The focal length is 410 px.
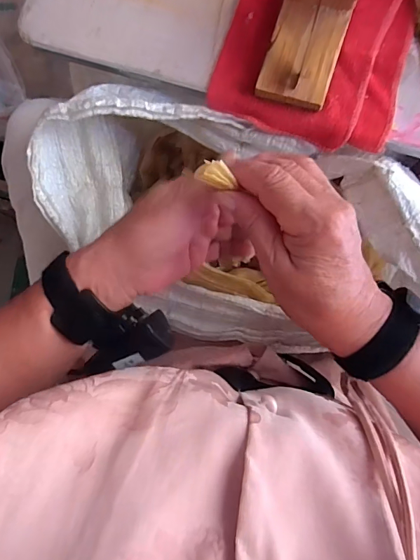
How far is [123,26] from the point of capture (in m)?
0.38

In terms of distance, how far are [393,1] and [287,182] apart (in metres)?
0.26

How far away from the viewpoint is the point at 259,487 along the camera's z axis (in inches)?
7.40

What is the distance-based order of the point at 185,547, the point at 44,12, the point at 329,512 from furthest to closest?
the point at 44,12
the point at 329,512
the point at 185,547

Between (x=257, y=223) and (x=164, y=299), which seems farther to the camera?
(x=164, y=299)

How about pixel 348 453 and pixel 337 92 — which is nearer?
pixel 348 453

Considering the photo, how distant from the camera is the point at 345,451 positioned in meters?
0.22

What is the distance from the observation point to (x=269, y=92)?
348 millimetres

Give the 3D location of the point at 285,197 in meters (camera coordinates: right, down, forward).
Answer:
(0.042, -0.046, 0.225)

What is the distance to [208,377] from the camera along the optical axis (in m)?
0.25

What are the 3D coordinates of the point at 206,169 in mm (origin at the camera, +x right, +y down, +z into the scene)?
(-2, -63, 228)

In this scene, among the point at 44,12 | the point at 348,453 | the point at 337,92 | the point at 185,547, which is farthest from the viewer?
the point at 44,12

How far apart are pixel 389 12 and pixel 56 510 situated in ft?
1.45

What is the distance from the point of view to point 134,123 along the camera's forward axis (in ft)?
1.59

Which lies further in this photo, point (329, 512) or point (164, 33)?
point (164, 33)

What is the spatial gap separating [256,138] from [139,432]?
0.29 metres

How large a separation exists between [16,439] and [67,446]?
2.3 cm

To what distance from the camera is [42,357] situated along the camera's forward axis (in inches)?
11.13

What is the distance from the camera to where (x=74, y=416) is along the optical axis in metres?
0.19

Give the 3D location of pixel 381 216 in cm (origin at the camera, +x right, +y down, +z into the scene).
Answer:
(15.7, -5.9, 37.0)

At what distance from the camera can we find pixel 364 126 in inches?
13.85

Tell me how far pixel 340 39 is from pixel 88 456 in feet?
1.20
